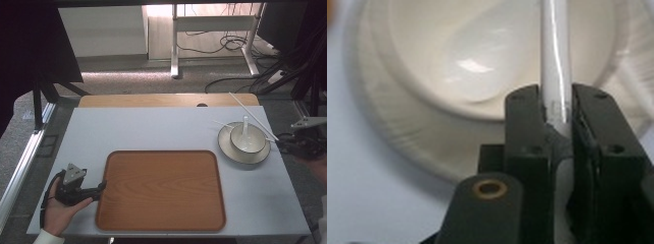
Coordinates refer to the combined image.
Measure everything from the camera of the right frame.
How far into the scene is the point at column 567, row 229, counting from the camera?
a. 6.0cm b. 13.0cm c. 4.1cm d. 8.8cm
d. 8.8cm
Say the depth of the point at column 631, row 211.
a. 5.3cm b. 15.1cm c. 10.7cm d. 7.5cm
d. 7.5cm
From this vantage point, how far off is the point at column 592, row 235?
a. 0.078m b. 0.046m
a. 0.078m
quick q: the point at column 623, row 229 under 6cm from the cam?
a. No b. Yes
a. No
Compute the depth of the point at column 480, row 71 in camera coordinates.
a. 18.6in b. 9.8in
b. 9.8in
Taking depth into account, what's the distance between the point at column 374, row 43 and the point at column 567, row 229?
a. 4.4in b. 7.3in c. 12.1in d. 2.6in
b. 7.3in
